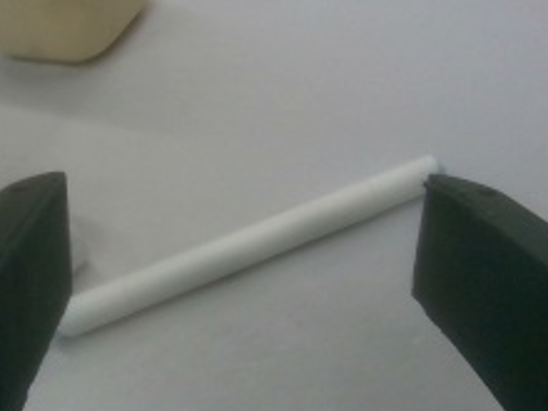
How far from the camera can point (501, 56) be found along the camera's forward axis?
25.6 cm

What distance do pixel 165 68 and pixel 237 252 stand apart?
0.13 metres

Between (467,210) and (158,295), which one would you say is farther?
(158,295)

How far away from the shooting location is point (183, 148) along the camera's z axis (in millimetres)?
232

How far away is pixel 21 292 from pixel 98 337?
112mm

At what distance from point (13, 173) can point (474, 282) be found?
0.20 metres

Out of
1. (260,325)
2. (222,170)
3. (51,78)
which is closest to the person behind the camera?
(260,325)

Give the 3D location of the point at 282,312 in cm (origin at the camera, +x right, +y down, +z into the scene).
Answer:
(0.2, 3.4, 18.0)

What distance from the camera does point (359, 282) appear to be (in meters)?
0.19

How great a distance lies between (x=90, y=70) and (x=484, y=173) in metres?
0.19

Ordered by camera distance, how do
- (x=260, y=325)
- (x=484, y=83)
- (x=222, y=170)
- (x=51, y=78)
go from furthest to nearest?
(x=51, y=78) → (x=484, y=83) → (x=222, y=170) → (x=260, y=325)

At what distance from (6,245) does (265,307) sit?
0.12 meters

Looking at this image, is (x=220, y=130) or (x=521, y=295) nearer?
(x=521, y=295)

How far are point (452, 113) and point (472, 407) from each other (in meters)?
0.12

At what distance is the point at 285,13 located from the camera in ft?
0.96

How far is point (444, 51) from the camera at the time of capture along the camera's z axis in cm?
26.2

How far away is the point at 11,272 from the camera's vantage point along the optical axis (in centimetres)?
6.9

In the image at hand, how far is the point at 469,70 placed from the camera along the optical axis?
9.87 inches

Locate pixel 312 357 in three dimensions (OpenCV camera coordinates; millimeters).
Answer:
(11, 46, 170)

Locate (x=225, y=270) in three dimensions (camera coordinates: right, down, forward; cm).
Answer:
(-1.7, 2.2, 18.5)

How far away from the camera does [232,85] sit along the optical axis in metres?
0.26

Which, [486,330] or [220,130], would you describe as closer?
[486,330]

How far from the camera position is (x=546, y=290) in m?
0.08
